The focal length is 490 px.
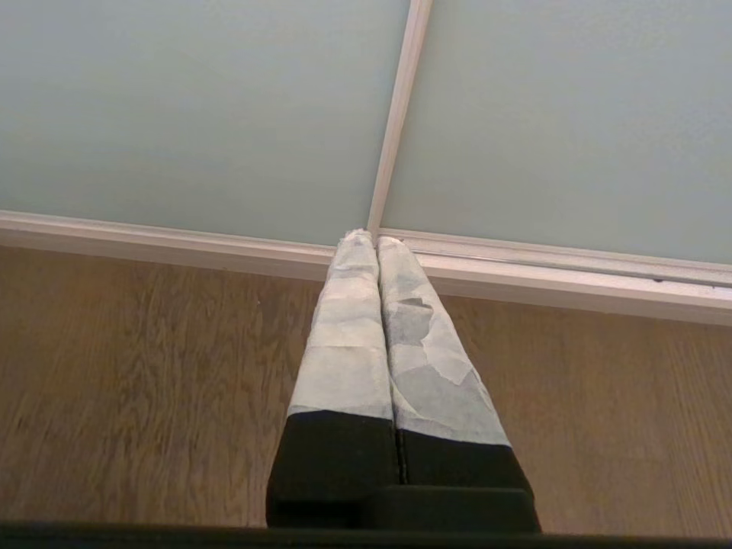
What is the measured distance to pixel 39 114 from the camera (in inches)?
19.02

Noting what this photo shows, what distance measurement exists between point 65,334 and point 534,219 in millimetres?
655

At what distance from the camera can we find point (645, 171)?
0.526 meters

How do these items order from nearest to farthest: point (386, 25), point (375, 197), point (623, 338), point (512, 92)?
point (386, 25) < point (512, 92) < point (375, 197) < point (623, 338)

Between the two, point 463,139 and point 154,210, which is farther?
point 154,210

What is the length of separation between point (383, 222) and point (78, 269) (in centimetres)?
47.5

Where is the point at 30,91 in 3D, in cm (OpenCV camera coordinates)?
(-33.0, -18.0, 45.5)

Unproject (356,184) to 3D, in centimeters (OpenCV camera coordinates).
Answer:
(-1.3, -10.3, 56.1)

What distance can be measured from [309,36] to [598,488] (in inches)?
25.87

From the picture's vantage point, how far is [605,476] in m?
0.683

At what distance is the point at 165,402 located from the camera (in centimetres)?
64.9

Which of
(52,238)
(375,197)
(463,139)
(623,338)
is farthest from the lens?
(623,338)

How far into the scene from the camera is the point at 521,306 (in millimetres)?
778

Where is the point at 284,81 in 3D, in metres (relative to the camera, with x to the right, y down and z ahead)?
(-0.075, -0.173, 0.436)

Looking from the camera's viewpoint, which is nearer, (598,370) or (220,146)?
(220,146)

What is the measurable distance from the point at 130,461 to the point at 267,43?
532 millimetres

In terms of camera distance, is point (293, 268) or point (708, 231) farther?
point (293, 268)

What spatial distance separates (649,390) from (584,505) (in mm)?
203

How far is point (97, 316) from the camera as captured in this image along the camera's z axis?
2.264 feet

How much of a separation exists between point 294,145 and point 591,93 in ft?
0.915

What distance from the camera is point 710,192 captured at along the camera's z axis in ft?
1.816

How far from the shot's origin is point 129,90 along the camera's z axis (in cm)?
45.3

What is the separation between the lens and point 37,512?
1.783 ft
